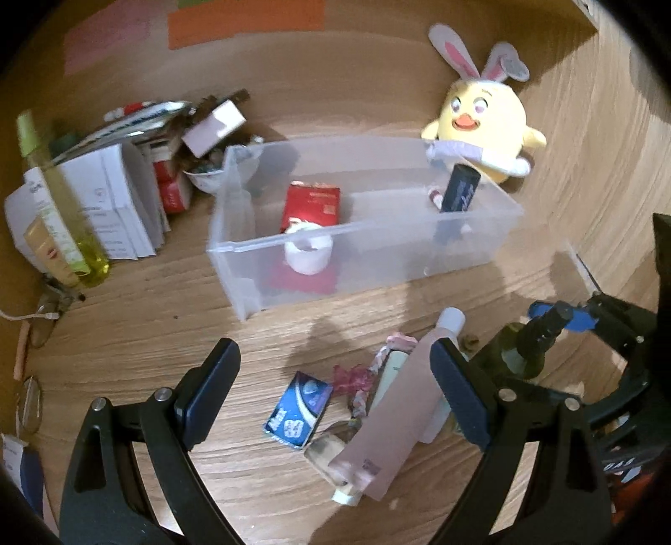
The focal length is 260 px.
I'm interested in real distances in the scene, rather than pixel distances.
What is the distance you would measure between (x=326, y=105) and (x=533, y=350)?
38.5 centimetres

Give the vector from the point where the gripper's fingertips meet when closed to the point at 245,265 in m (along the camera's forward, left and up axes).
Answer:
(0.019, 0.054, 0.038)

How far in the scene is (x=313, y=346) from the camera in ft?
0.594

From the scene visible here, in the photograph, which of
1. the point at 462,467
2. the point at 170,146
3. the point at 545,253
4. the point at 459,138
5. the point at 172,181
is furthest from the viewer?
the point at 459,138

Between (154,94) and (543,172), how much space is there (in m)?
0.597

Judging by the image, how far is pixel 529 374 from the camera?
0.359ft

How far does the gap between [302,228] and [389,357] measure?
12.9 cm

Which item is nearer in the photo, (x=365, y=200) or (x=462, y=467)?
(x=462, y=467)

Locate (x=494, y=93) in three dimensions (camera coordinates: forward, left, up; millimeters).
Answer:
(250, -229, 255)

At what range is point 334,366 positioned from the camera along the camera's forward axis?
0.171 m

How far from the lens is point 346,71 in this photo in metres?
0.292

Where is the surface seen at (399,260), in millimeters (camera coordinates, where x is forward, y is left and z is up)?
(195, -50, 8)

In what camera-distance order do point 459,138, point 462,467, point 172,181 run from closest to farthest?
point 462,467 → point 172,181 → point 459,138

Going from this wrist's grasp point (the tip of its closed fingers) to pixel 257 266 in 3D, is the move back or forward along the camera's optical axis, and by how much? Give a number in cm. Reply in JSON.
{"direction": "forward", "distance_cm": 2.3}

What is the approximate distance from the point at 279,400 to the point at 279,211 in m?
0.206

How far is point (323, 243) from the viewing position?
6.15 inches

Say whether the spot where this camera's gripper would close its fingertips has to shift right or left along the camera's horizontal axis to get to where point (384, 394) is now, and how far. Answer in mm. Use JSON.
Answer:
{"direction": "right", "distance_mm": 29}

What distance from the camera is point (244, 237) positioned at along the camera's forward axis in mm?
209

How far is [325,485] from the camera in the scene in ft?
0.377

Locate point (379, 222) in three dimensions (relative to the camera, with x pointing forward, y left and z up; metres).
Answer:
(0.158, -0.028, 0.030)

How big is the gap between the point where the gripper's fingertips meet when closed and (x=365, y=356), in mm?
58

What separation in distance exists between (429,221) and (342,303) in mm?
94

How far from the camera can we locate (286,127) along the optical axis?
335 millimetres

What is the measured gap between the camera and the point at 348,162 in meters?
0.282

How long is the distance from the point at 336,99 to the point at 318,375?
0.364m

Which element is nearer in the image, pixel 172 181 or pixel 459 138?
pixel 172 181
